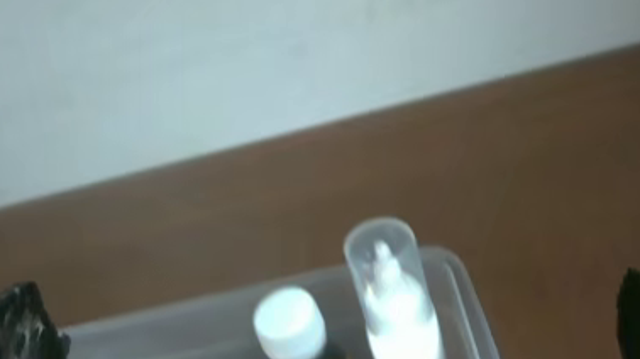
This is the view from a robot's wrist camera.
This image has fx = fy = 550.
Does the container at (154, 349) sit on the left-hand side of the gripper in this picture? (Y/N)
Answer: Y
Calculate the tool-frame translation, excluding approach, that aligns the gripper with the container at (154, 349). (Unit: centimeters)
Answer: left by 9.0 centimeters and down by 18.5 centimeters
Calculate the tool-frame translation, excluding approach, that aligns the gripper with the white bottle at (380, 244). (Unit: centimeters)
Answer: right by 2.8 centimeters and down by 7.3 centimeters
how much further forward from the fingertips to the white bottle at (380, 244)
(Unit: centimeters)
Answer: approx. 11.1 centimeters
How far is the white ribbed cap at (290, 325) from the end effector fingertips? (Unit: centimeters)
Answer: approx. 16.0 centimeters
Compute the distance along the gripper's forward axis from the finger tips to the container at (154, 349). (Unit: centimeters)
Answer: approx. 15.6 centimeters
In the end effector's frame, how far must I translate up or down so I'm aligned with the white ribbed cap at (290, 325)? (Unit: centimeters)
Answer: down by 11.7 centimeters
